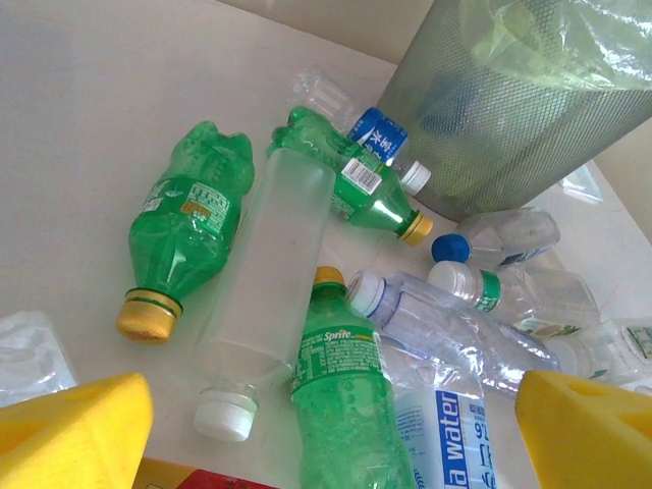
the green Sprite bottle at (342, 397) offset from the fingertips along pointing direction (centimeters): 9.3
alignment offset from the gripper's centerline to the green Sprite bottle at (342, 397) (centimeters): right 0.7 / down 10.0
